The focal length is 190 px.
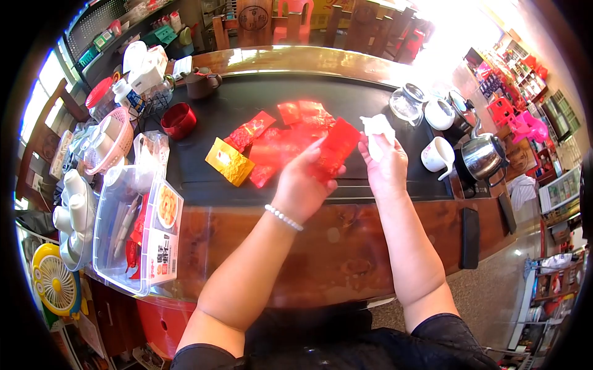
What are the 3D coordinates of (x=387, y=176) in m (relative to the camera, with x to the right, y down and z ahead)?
(0.130, -0.031, 0.286)

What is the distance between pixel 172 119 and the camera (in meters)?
0.368

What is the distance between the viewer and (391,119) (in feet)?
1.533

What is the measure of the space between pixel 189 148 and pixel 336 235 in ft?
1.274

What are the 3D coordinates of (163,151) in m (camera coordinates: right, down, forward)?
(-0.318, -0.098, 0.329)

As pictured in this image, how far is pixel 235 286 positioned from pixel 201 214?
21.4 centimetres

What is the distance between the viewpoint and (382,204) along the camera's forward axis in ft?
0.998

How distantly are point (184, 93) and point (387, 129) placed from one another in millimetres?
599

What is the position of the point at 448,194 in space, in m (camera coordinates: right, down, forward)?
(0.379, -0.004, 0.403)

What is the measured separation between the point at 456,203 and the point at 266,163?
1.586 ft

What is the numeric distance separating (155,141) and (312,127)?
36.8cm

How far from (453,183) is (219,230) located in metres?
0.579

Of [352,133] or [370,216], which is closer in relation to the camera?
[352,133]

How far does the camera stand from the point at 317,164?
301 mm

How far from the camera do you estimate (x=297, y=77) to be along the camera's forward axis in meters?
0.947

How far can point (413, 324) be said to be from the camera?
22.5 cm

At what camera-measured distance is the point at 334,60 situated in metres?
3.549

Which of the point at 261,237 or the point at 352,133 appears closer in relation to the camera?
the point at 261,237

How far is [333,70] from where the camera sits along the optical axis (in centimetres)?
370.9

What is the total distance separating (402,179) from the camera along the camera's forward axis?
27.9 centimetres
